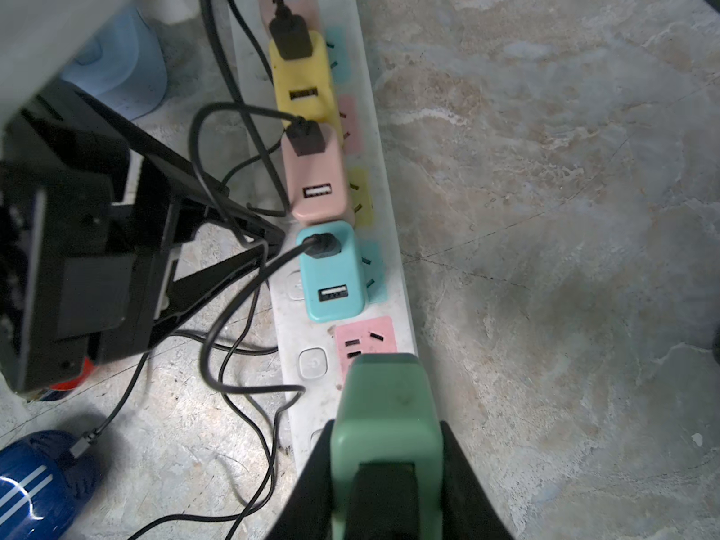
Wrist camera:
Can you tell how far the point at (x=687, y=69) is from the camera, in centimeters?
21.8 cm

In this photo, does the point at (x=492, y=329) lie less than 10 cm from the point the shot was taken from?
No

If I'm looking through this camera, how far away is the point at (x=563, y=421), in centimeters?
20.1 cm

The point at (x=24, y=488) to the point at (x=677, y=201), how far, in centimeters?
44.6 cm

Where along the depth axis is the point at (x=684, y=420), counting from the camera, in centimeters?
20.0 cm

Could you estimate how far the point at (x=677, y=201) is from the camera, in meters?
0.211 m

